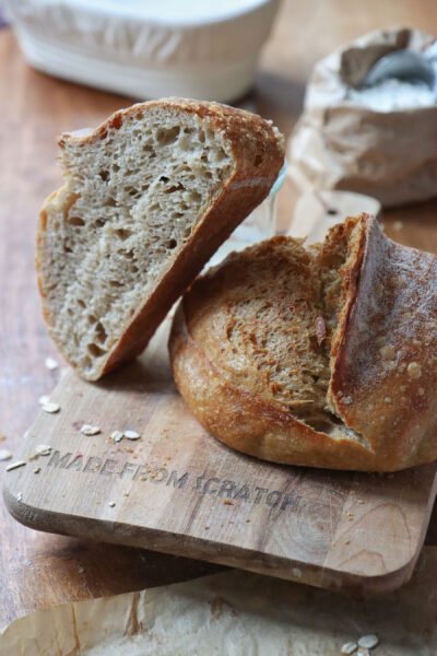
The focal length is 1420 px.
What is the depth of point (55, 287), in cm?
79.7
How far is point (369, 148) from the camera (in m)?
1.00
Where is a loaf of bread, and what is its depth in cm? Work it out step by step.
Position in the image: (143, 219)
Edge pixels: (54, 339), (228, 107)
Apparent size = sqrt((228 - 54)**2 + (339 - 107)**2) = 290 px
True size ~ 15.5 cm
Distance = focal length * true size / apparent size = 1420 * 15.5 / 290 = 75.9 cm
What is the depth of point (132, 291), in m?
0.77
